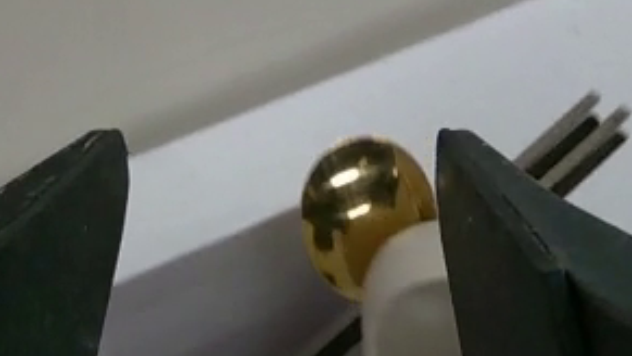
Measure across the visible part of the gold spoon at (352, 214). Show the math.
Physical size ≈ 3.9 cm
Opposite edges: (311, 258), (410, 154)
Size in the image = √((410 - 311)² + (258 - 154)²) = 144 px
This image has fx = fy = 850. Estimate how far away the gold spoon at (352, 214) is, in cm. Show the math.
Distance = focal length · physical size / size in the image = 850 · 3.9 / 144 = 23.0 cm
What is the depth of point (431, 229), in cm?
21.8
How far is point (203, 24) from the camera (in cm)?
42.7
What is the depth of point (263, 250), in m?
0.27
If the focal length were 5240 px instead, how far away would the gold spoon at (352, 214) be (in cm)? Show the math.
Distance = focal length · physical size / size in the image = 5240 · 3.9 / 144 = 141.9 cm
